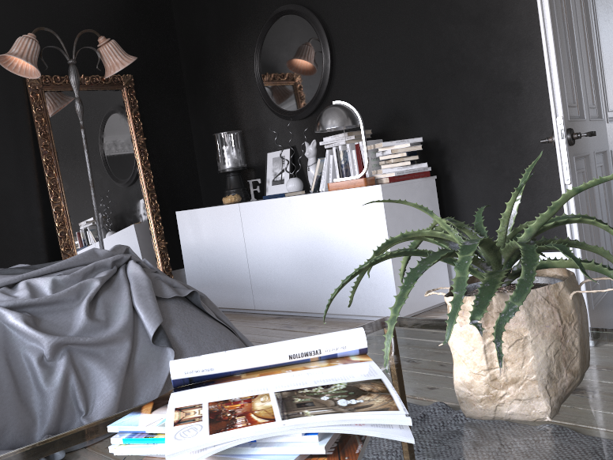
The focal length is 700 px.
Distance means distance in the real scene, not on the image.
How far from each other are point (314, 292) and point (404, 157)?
3.75ft

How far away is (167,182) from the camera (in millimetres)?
6681

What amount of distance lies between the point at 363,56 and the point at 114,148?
247 centimetres

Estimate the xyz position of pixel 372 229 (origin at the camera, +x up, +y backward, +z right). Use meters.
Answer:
(0.00, -4.45, 0.42)

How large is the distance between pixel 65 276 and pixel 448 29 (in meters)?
2.86

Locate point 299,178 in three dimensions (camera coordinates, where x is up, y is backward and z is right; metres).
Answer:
(0.43, -5.85, -0.06)

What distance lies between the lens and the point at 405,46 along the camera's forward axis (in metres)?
4.84

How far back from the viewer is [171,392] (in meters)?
1.17

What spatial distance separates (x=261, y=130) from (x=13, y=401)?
3.71m

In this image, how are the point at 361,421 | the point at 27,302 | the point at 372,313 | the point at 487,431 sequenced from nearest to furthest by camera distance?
the point at 361,421 < the point at 487,431 < the point at 27,302 < the point at 372,313

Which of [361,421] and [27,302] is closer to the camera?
[361,421]

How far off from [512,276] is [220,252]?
187 inches

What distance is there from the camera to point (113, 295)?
333 cm

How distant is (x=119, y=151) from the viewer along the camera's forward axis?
247 inches

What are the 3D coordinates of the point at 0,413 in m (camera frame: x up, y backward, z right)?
(-0.73, -2.81, -1.23)

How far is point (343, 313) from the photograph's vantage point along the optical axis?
476cm

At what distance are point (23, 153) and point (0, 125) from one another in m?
0.28

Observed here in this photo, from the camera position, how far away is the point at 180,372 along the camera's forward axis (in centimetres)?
111

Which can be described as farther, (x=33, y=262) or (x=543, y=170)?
(x=33, y=262)

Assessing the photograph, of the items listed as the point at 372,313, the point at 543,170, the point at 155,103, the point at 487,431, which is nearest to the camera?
the point at 487,431

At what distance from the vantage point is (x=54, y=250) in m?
5.92

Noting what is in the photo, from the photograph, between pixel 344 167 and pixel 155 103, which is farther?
pixel 155 103

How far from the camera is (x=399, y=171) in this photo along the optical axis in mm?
4604
